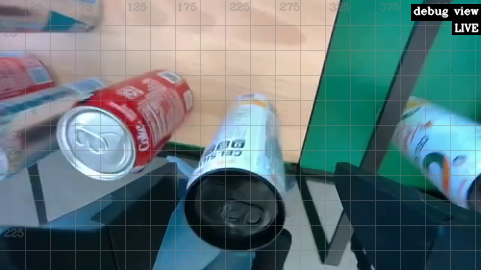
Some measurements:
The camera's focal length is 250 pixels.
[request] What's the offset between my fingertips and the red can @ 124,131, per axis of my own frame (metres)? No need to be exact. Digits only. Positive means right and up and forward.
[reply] -0.08, 0.00, 0.05
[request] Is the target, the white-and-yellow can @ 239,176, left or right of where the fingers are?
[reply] left
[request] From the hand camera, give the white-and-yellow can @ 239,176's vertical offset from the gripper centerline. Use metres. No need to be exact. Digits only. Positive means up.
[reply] -0.01
